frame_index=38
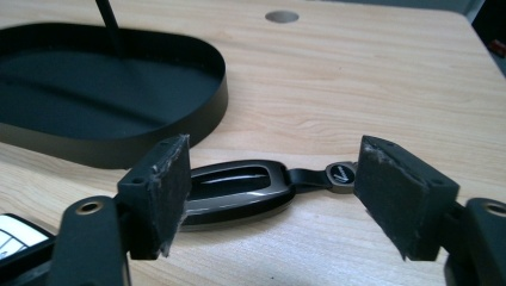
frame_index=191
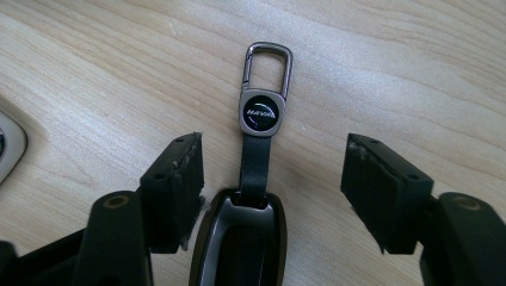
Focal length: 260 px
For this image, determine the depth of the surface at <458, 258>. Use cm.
5.3
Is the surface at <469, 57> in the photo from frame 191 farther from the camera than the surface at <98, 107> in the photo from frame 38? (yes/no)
no
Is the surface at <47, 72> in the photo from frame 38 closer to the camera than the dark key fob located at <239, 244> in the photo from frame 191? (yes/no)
no
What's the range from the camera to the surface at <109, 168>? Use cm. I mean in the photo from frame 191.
12.1
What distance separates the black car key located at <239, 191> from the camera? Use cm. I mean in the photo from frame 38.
15.0
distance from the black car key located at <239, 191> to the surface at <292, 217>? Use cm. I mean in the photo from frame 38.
3.6
